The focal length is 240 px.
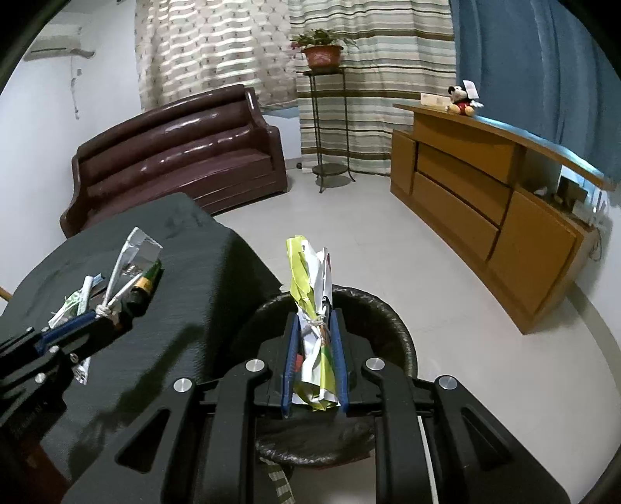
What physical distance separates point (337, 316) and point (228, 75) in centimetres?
239.3

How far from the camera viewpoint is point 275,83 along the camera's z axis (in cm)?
170.3

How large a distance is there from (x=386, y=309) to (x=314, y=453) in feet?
0.622

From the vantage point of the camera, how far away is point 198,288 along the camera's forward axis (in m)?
0.211

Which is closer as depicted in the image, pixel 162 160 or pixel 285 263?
pixel 285 263

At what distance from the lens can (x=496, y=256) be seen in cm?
77.2

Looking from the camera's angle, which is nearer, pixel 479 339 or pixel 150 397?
pixel 150 397

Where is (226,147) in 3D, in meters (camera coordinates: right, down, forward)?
(-0.747, -0.964, 1.762)

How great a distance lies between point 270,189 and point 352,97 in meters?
1.022

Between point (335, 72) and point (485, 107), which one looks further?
point (335, 72)

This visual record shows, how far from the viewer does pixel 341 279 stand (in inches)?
41.25

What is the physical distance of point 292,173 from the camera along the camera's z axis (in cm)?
214.8

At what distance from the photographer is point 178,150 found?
164.5 centimetres

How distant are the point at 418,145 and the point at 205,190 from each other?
55.65 inches

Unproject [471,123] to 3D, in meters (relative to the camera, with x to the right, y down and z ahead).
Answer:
(0.589, -0.517, 0.632)

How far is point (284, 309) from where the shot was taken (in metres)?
0.337

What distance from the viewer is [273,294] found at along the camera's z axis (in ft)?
1.144

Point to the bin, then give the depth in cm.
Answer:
[396, 329], 26.4 cm
